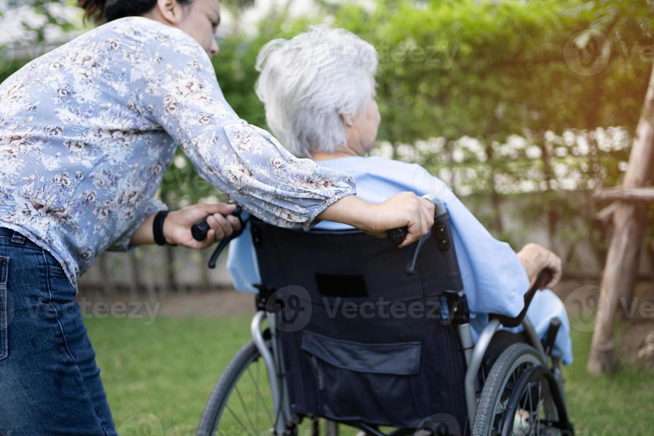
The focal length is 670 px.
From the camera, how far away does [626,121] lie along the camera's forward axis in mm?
4174

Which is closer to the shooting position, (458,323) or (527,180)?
(458,323)

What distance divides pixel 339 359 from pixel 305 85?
695 mm

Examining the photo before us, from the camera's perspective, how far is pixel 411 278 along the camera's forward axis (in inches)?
60.7

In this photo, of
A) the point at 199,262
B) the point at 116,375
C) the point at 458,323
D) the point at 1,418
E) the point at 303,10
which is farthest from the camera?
the point at 303,10

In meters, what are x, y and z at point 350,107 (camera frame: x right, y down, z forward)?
(0.06, -0.28, 1.71)

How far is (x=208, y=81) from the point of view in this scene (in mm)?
1302

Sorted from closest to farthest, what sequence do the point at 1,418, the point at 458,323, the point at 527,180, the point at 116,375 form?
1. the point at 1,418
2. the point at 458,323
3. the point at 116,375
4. the point at 527,180

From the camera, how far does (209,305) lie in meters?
5.29

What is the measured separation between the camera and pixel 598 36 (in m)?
3.88

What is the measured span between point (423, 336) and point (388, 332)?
0.09m

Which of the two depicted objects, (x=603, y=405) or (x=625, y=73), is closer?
(x=603, y=405)

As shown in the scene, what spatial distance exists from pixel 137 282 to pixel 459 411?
4.36 metres

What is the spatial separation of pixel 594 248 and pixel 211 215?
3561 millimetres

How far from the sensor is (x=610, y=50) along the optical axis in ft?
12.8

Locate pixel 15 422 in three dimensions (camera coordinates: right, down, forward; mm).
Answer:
(-548, 360, 1197)

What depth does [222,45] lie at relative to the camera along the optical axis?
4.98 meters

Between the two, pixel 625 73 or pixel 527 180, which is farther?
pixel 527 180

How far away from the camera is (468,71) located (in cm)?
447

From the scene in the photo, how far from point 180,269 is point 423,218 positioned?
4.47 m

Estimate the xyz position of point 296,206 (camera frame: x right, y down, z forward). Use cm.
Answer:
(-6, -2, 123)

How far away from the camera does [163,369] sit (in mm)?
3720

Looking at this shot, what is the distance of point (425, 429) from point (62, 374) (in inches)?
34.1
